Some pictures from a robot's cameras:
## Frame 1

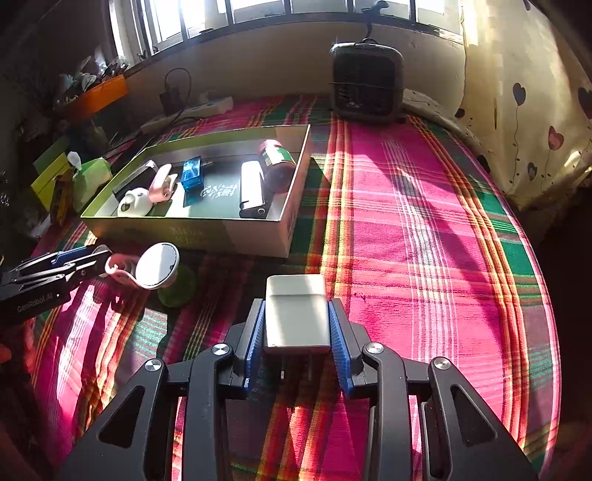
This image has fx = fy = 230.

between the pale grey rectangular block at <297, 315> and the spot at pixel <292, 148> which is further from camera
The spot at pixel <292, 148> is the farther one.
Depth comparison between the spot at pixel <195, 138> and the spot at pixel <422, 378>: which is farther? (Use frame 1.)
The spot at pixel <195, 138> is further away.
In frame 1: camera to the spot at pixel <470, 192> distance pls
About 7.3 inches from the camera.
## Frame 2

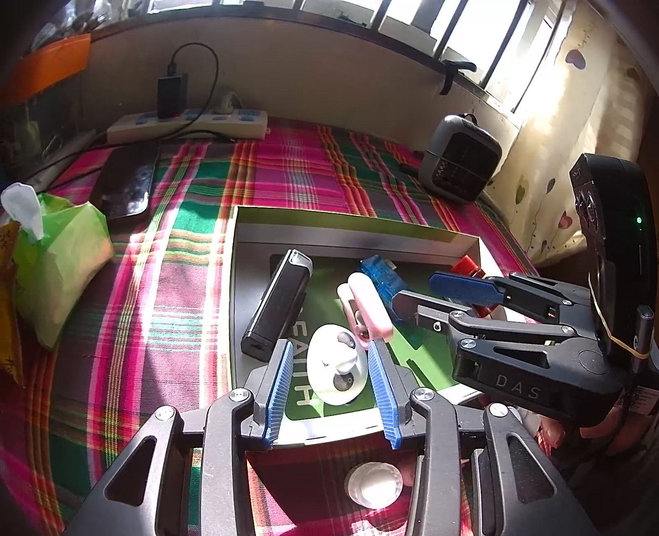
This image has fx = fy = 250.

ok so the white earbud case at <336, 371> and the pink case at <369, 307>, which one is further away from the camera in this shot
Farther: the pink case
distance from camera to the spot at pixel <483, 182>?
Close to 12.8 inches.
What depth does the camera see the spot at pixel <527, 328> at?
3.6 inches or so.
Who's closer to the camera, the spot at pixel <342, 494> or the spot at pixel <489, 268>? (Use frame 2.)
It's the spot at pixel <342, 494>.
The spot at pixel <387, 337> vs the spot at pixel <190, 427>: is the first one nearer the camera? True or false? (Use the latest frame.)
false
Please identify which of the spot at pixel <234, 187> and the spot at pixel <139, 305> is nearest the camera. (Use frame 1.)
The closer one is the spot at pixel <139, 305>.
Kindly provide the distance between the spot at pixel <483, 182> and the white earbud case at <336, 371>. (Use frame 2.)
The distance is about 14.8 inches.
